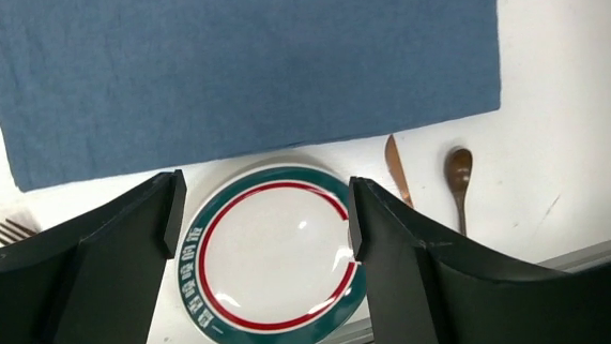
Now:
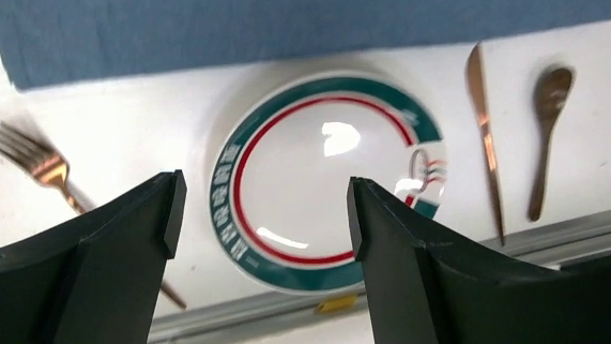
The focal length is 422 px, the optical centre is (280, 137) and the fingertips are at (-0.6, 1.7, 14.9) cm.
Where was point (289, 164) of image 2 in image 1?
[246, 241]
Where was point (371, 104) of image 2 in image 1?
[310, 188]
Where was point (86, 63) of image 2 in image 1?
[77, 168]
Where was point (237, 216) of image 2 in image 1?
[202, 289]
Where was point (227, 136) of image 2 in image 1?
[191, 219]
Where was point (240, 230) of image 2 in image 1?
[205, 301]
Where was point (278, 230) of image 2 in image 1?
[240, 300]
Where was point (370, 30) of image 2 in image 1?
[301, 130]
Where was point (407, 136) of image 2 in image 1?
[343, 213]
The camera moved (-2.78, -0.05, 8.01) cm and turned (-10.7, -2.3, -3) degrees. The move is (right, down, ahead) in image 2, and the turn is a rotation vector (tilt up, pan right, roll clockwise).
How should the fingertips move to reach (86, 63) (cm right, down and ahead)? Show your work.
Match in image 1: (77, 168)
Lens distortion: small
Corrected for the turn = (77, 168) rotated by (10.7, 2.3, 3) degrees = (97, 79)
Disparity in y = 79 - 63 = 16 px
Pixels from centre = 79 - 137 = -58 px
Depth = (focal length * move down - pixels from centre * move ahead) / disparity = (422 * (-0.05) - (-58) * 8.01) / 16 = (-21.1 - (-464.58)) / 16 = 443.48 / 16 = 27.7 cm
Right of the camera = (x - centre x) * depth / focal length = (86 - 280) * 27.7 / 422 = -12.7 cm
Down from the camera = (y - centre y) * depth / focal length = (63 - 137) * 27.7 / 422 = -4.9 cm
Offset = (right, down, depth) - fingertips = (-12.7, -4.9, 27.7) - (-0.6, 1.7, 14.9) = (-12.1, -6.6, 12.8) cm
Between the fingers? no
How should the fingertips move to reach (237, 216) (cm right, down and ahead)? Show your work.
Match in image 1: (202, 289)
Lens distortion: small
Corrected for the turn = (202, 289) rotated by (10.7, 2.3, 3) degrees = (217, 200)
Disparity in x = 217 - 237 = -20 px
Pixels from centre = 217 - 280 = -63 px
Depth = (focal length * move right - pixels from centre * move ahead) / disparity = (422 * (-2.78) - (-63) * 8.01) / (-20) = (-1173.16 - (-504.63)) / (-20) = -668.53 / (-20) = 33.4 cm
Right of the camera = (x - centre x) * depth / focal length = (237 - 280) * 33.4 / 422 = -3.4 cm
Down from the camera = (y - centre y) * depth / focal length = (216 - 137) * 33.4 / 422 = 6.3 cm
Offset = (right, down, depth) - fingertips = (-3.4, 6.3, 33.4) - (-0.6, 1.7, 14.9) = (-2.8, 4.6, 18.5) cm
Between the fingers? no
